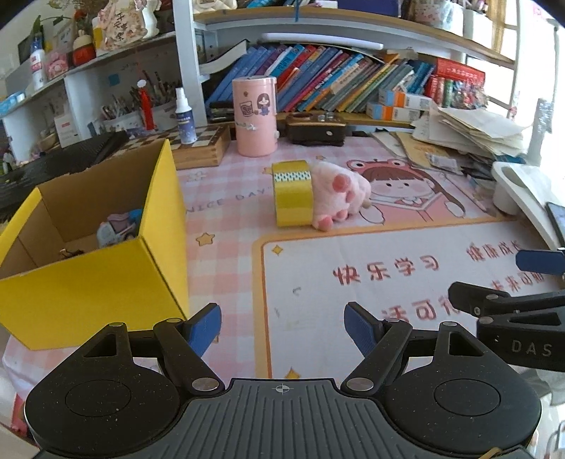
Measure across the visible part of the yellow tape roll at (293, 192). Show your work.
True span ≈ 4.3 cm
Edges: (273, 196), (312, 192)
Apparent span = √((312 − 273)² + (196 − 192)²) = 39 px
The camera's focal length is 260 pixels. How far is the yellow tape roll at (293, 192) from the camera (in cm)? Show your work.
Distance = focal length × true span / apparent span = 260 × 4.3 / 39 = 28.7 cm
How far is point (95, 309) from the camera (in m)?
0.184
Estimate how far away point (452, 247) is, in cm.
30.5
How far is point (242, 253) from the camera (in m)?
0.311
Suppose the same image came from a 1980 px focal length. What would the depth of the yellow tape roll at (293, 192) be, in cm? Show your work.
Distance = focal length × true span / apparent span = 1980 × 4.3 / 39 = 218.3 cm
